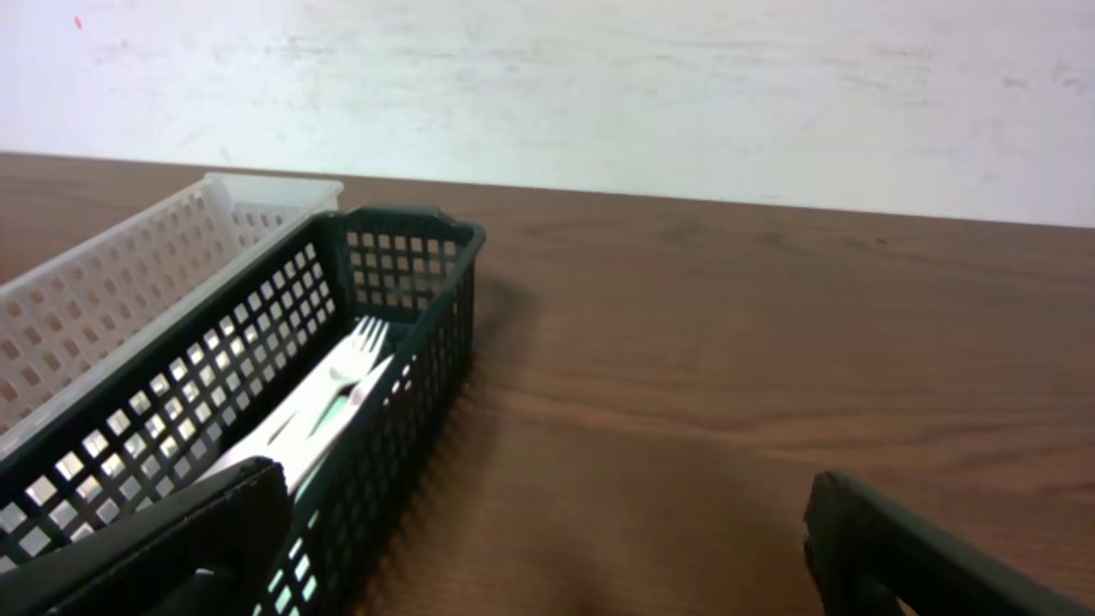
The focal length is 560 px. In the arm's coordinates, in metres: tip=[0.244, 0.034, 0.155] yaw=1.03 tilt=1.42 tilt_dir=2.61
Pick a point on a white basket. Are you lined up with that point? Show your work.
White basket: at (118, 293)
Going straight down, the gripper lands: below the picture
Error right in the picture ≈ -0.290 m
Error up in the picture ≈ 0.250 m
Picture right, in the arm's axes = (cos(yaw), sin(yaw)) = (cos(1.03), sin(1.03)) = (0.515, 0.857)
Picture up, in the arm's axes = (-sin(yaw), cos(yaw)) = (-0.857, 0.515)
Move = error right * picture right + error up * picture up = -0.290 * (0.515, 0.857) + 0.250 * (-0.857, 0.515) = (-0.364, -0.120) m
Target = tip + move = (0.244, 0.034) + (-0.364, -0.120) = (-0.120, -0.086) m
Length of the move = sqrt((-0.364)^2 + (-0.120)^2) = 0.383 m
Lined up (within 0.02 m)? 0.383 >= 0.02, so no
